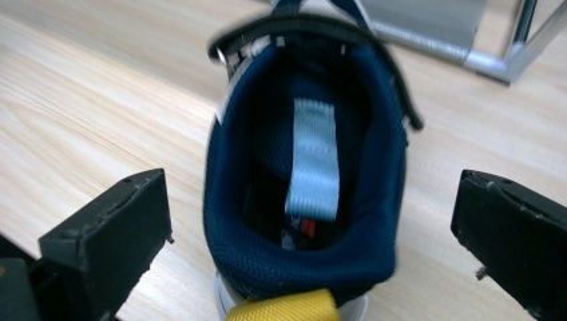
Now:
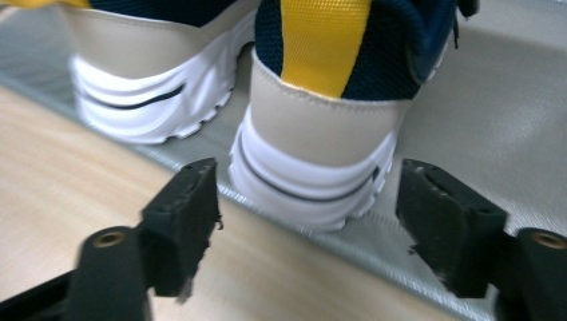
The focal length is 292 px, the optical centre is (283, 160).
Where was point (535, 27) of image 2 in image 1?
out of view
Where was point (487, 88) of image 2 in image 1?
out of view
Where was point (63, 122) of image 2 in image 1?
out of view
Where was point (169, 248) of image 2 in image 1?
on the gripper
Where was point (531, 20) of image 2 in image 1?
out of view
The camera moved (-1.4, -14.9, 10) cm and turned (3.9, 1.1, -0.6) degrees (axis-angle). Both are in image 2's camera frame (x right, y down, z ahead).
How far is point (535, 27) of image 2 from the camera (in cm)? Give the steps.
In image 1: out of view, so can't triangulate
Depth by eye ≈ 21.1 cm
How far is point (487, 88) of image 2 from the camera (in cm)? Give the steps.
In image 1: out of view, so can't triangulate
Depth by eye ≈ 18.5 cm
